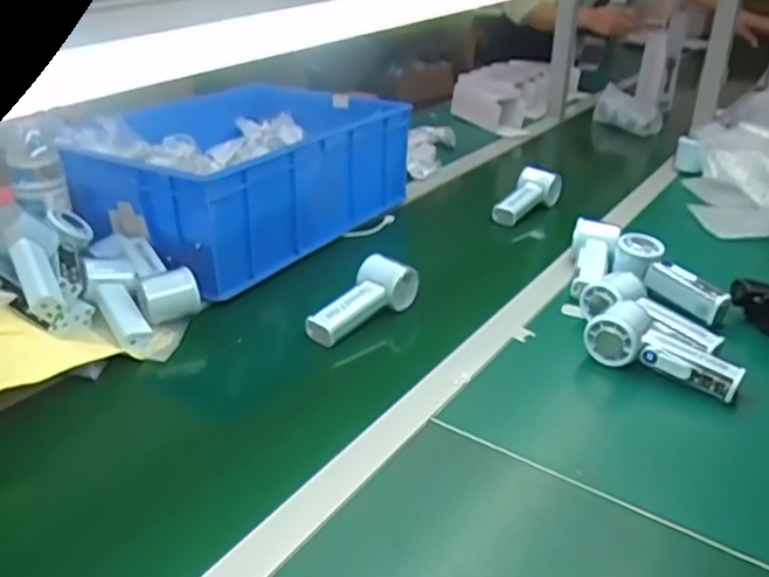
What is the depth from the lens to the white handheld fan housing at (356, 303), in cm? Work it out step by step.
Opposite edges: (405, 264), (324, 346)
Real size across the view: about 13.4 cm
Size in pixels = sqrt((405 - 324)^2 + (346 - 264)^2) = 115 px
Focal length: about 690 px
Distance = focal length * real size / size in pixels = 690 * 13.4 / 115 = 80.4 cm
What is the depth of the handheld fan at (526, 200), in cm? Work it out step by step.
Opposite edges: (550, 171), (506, 226)
Real size across the view: about 11.4 cm
Size in pixels = sqrt((550 - 506)^2 + (226 - 171)^2) = 70 px
Distance = focal length * real size / size in pixels = 690 * 11.4 / 70 = 112.4 cm
